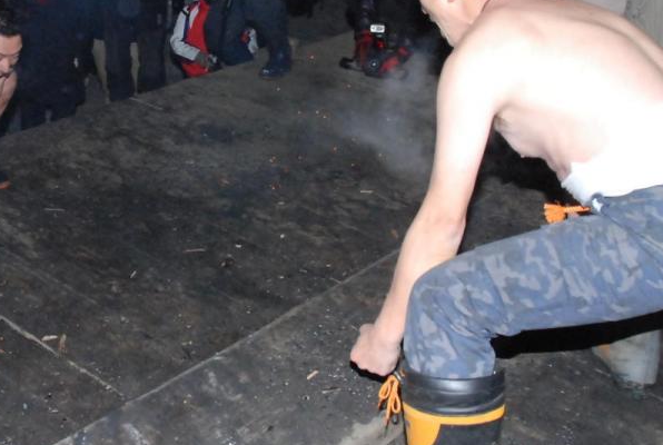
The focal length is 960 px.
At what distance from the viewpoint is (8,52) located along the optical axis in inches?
174

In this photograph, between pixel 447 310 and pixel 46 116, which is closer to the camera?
pixel 447 310

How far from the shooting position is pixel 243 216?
4736 mm

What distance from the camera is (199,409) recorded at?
3248mm

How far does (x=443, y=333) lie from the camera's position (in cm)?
267

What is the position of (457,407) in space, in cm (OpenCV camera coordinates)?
(34, 50, 269)

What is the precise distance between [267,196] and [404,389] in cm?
233

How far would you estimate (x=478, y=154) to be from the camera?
2.56m

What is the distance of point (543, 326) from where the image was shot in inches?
108

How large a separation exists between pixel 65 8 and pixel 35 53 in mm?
421

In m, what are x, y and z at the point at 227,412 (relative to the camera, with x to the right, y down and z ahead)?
(-0.35, 0.64, 3.26)

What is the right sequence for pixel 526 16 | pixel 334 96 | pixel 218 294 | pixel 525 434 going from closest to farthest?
pixel 526 16, pixel 525 434, pixel 218 294, pixel 334 96

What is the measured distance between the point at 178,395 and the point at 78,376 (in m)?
0.51

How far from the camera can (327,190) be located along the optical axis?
5.06m

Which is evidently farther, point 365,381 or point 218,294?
point 218,294

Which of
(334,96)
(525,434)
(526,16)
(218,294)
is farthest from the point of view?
(334,96)

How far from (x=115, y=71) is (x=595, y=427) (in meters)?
4.56

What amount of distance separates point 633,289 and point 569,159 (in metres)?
0.39

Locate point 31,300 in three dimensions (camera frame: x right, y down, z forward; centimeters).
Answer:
(-125, 33, 393)

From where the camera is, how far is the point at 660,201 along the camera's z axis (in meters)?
2.62

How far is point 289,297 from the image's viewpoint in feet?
13.7

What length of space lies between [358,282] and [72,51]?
3.76m

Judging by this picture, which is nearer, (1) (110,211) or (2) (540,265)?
(2) (540,265)
